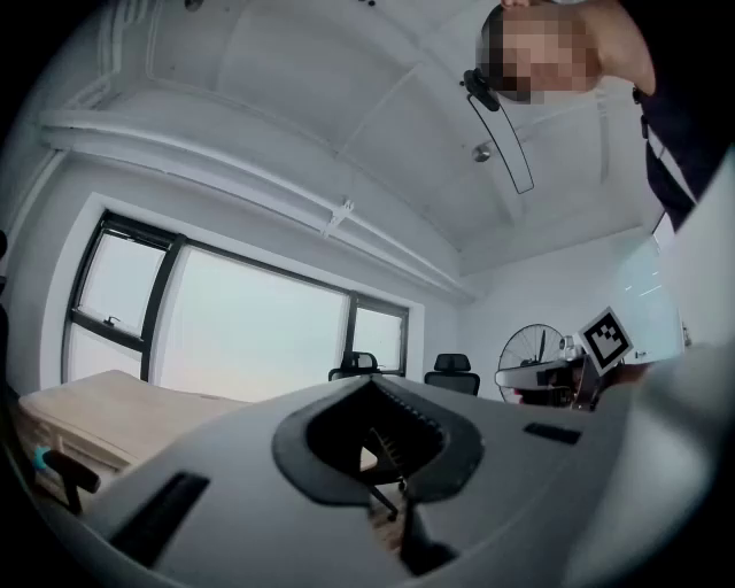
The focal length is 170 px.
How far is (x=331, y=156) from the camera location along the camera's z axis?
145.8cm

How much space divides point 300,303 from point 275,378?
67.6 cm

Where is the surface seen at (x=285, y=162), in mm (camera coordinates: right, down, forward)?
(-665, -1077, 1140)

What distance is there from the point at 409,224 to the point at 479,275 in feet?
4.942

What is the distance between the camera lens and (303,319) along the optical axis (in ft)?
4.918

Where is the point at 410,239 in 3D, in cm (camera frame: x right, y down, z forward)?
(53.4, -66.3, 201.9)

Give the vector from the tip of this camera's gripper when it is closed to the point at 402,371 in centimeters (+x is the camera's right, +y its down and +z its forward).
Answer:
(44.2, 92.6, 193.3)

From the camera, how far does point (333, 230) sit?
116.8cm

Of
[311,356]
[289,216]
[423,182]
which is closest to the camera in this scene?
[289,216]

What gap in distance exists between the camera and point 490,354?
2.098m

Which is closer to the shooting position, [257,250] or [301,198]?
[301,198]

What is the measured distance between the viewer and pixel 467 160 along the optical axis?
1.481 metres

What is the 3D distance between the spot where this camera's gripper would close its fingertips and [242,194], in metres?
1.227

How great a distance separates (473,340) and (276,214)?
2.910m

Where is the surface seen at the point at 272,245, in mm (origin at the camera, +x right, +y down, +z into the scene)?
(-663, -344, 1113)

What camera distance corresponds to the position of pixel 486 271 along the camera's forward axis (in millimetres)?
2461

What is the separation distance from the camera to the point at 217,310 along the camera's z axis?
1.061 metres

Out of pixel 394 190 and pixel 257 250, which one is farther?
pixel 394 190

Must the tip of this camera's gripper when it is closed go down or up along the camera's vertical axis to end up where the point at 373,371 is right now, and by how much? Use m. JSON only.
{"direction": "down", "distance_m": 0.620}

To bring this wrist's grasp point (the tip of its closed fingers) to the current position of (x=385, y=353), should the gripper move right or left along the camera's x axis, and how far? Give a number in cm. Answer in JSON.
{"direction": "right", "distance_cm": 21.3}

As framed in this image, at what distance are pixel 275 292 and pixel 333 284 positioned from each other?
21.51 inches

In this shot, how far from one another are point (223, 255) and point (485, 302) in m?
3.236

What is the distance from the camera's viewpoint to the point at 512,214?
2.009 metres

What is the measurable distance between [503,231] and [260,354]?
3.592 metres

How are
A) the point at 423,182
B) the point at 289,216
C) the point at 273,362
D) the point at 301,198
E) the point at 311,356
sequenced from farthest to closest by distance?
1. the point at 423,182
2. the point at 311,356
3. the point at 273,362
4. the point at 289,216
5. the point at 301,198

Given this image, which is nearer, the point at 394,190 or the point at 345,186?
the point at 345,186

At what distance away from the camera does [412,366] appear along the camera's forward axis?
1975 mm
